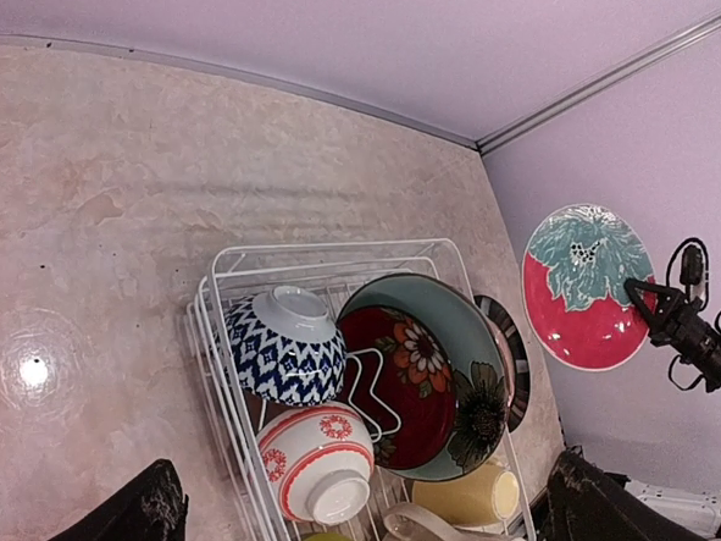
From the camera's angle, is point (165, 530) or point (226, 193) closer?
point (165, 530)

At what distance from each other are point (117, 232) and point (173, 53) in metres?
0.264

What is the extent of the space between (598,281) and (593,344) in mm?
83

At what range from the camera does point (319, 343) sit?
31.2cm

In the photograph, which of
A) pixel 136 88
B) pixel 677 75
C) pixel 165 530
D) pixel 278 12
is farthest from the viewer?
pixel 677 75

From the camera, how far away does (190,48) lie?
0.464 meters

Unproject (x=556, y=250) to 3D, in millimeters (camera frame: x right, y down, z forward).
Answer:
(241, -24, 492)

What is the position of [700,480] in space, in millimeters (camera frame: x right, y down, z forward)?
(714, 439, 628)

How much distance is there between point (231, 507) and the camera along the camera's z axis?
332 millimetres

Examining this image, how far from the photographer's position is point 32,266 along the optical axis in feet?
0.927

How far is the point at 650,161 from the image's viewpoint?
2.346ft

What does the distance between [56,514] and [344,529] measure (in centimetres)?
27.5

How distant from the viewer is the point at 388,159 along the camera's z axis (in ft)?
2.184

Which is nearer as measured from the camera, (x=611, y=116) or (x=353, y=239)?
(x=353, y=239)

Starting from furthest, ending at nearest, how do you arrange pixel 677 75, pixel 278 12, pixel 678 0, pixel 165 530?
pixel 677 75, pixel 678 0, pixel 278 12, pixel 165 530

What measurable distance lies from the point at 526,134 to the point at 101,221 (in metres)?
0.881

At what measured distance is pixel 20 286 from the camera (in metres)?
0.271

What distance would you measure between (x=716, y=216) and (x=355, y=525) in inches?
32.04

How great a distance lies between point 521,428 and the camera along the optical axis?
68.2 cm

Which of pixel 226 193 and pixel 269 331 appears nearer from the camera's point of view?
pixel 269 331

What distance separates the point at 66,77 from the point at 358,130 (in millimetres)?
421

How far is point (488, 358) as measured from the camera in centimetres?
32.3

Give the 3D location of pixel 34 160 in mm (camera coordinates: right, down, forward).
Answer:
(-294, -99, 303)
